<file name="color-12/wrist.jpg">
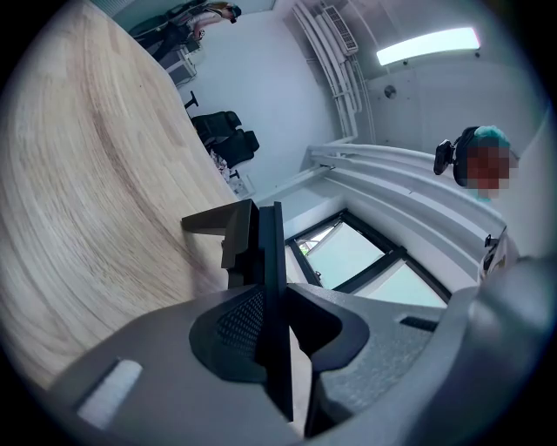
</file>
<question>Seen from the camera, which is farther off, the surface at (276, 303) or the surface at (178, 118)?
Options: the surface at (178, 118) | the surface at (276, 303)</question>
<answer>the surface at (178, 118)</answer>
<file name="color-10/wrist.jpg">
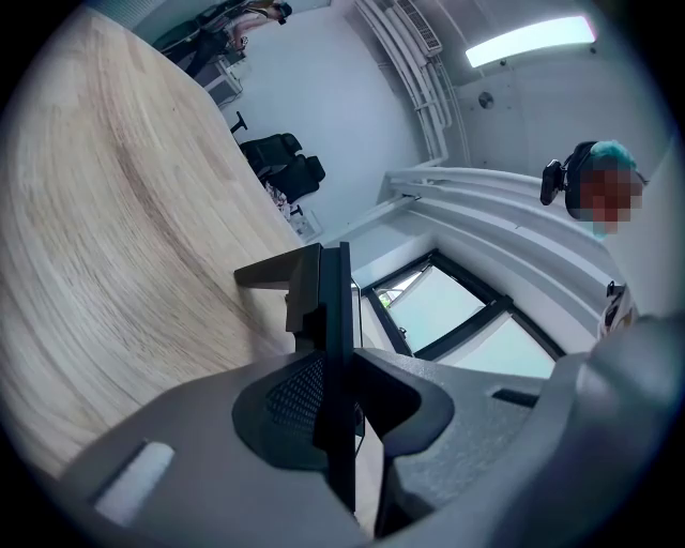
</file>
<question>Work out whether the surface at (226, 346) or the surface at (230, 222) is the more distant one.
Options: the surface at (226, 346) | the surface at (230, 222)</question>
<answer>the surface at (230, 222)</answer>
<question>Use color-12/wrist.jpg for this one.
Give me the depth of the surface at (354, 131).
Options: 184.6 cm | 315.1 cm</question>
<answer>184.6 cm</answer>
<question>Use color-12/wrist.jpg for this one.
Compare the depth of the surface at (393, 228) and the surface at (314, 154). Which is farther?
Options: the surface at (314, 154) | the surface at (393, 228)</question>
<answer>the surface at (314, 154)</answer>
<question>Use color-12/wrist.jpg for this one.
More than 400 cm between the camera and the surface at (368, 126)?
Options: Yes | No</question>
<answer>No</answer>
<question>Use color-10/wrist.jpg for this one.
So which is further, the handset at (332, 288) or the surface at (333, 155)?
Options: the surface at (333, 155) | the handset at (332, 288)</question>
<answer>the surface at (333, 155)</answer>
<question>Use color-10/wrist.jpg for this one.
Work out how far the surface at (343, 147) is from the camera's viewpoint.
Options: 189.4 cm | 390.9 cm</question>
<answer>189.4 cm</answer>
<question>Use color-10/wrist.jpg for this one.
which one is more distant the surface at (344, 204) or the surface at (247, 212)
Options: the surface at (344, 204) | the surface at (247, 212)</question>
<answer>the surface at (344, 204)</answer>
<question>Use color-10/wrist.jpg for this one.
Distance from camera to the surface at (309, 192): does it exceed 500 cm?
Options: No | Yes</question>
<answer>No</answer>
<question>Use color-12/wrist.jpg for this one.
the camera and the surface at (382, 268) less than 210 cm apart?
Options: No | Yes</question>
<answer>Yes</answer>
